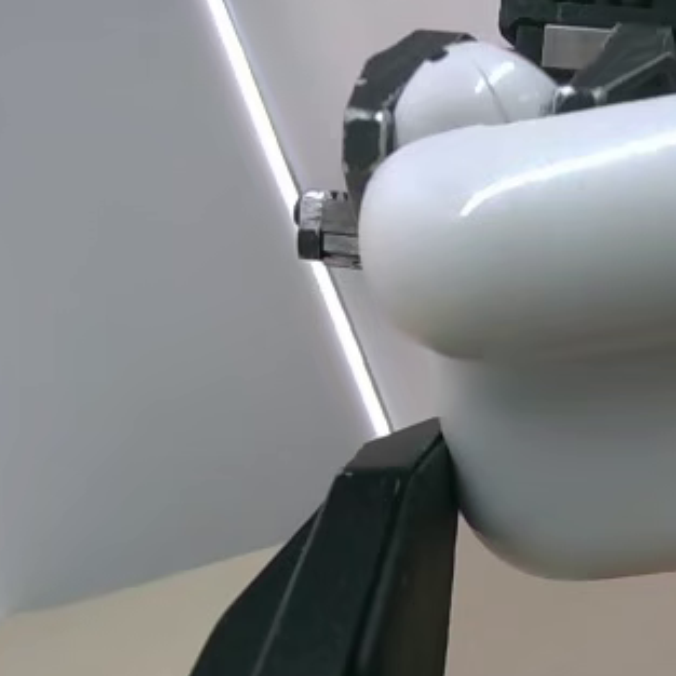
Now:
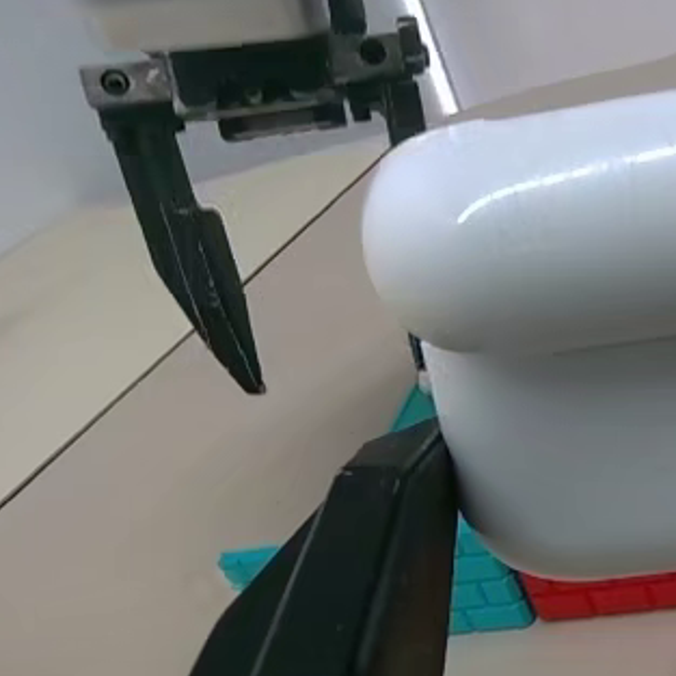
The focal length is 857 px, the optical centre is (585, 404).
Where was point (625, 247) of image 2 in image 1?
moved
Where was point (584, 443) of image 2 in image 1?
moved
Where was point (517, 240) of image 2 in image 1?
moved
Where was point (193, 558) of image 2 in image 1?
out of view
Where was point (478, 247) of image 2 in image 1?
moved
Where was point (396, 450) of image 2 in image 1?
on the gripper
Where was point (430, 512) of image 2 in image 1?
on the gripper
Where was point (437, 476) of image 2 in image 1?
on the gripper
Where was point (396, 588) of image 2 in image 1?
on the gripper
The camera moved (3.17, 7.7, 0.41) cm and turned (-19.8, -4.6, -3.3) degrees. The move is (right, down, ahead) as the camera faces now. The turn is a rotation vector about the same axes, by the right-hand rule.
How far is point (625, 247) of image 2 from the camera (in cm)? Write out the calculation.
Same point in image 1: it moved, so can't triangulate
Depth ≈ 7.1 cm
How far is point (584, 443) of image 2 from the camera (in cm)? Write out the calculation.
Same point in image 1: it moved, so can't triangulate
Depth ≈ 8.7 cm
